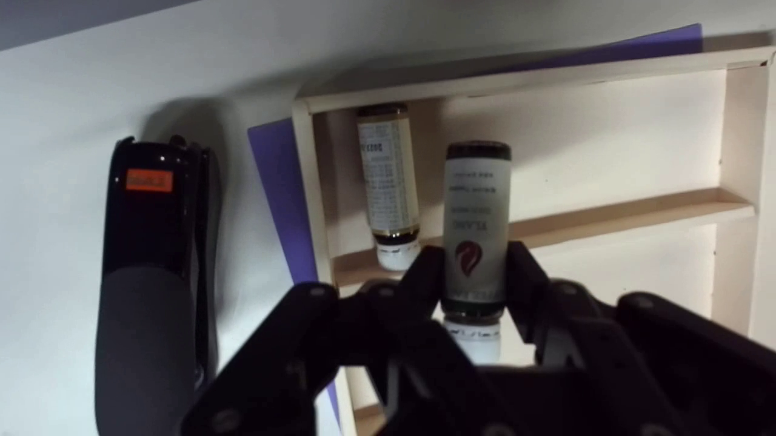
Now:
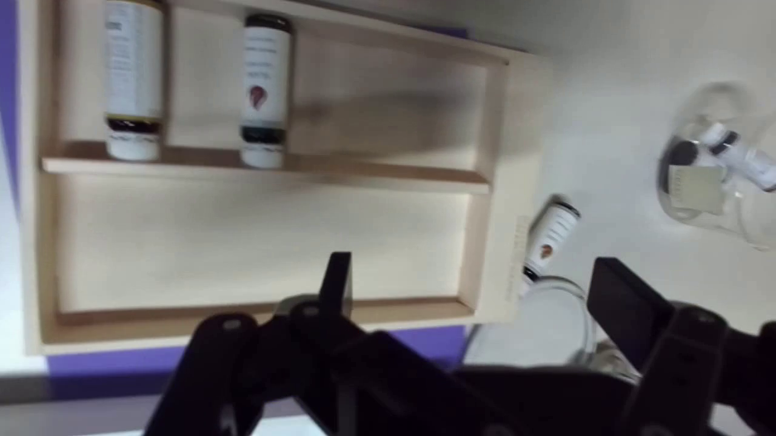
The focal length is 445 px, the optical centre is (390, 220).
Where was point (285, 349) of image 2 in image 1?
on the gripper
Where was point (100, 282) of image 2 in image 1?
hidden
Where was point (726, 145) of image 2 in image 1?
out of view
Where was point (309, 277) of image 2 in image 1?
hidden
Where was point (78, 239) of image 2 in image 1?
hidden
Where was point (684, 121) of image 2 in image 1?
out of view
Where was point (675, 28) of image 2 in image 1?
out of view
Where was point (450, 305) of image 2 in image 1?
hidden
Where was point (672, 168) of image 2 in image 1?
out of view
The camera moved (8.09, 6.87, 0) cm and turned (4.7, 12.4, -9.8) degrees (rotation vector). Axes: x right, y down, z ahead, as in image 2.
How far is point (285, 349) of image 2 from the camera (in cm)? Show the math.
Same point in image 1: it moves with the camera, so can't triangulate
Estimated depth ≈ 11.2 cm
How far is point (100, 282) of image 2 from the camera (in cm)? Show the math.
Same point in image 1: hidden, so can't triangulate
Estimated depth ≈ 23.8 cm
